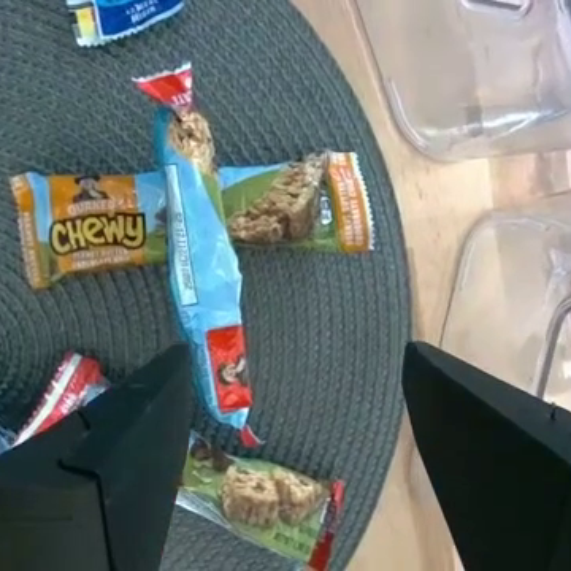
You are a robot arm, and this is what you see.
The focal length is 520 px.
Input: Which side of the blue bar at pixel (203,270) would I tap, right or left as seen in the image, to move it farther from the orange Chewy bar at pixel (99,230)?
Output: left
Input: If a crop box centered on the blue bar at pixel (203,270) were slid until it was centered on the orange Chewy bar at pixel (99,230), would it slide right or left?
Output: left
